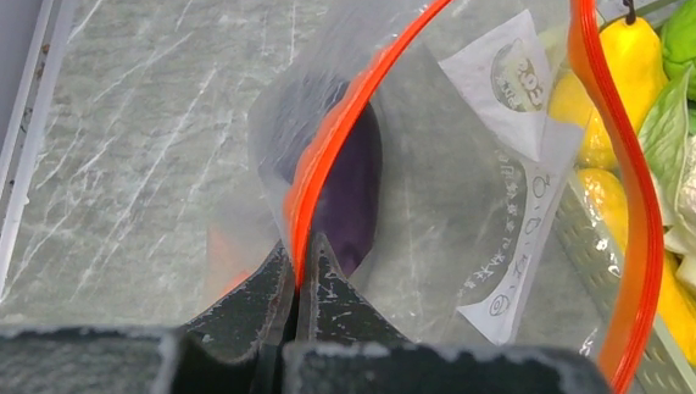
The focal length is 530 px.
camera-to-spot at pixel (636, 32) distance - 285 millimetres.
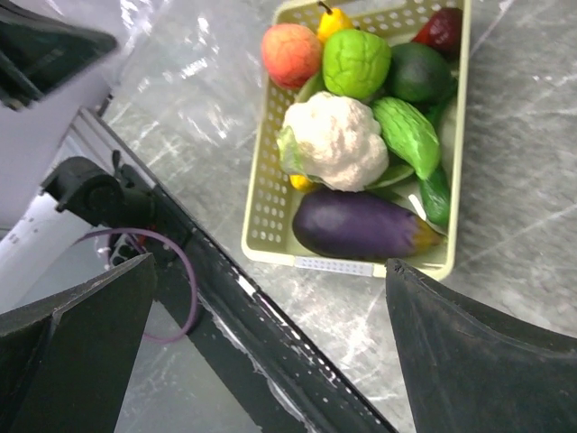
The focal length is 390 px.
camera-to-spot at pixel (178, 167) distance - 598 millimetres.
